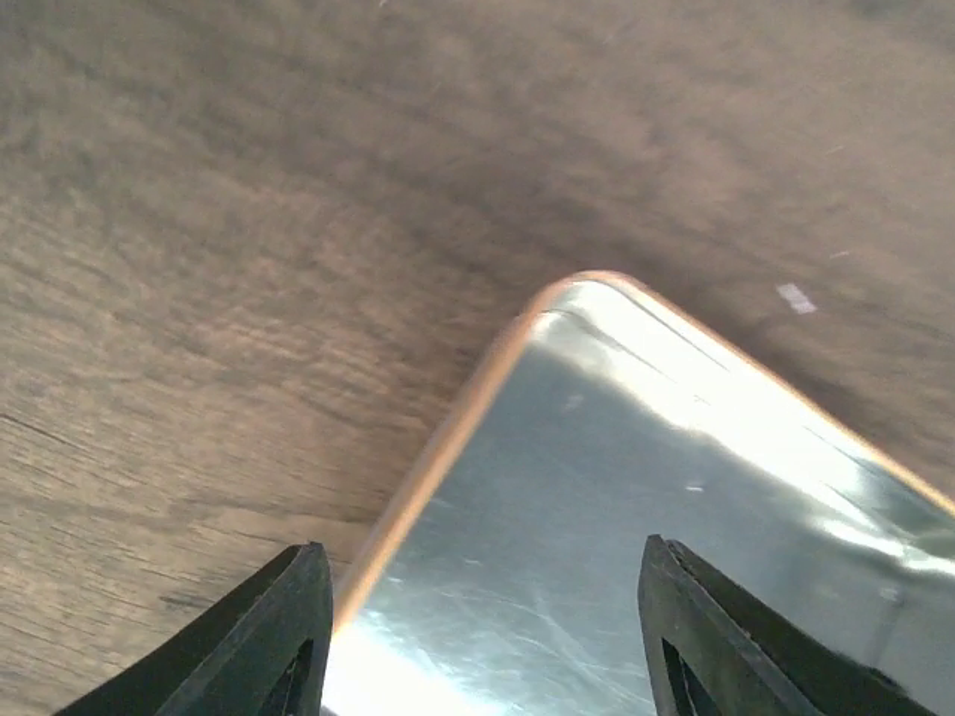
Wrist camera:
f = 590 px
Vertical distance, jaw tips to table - 110 millimeters.
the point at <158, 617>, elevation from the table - 0 millimeters.
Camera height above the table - 207 millimeters.
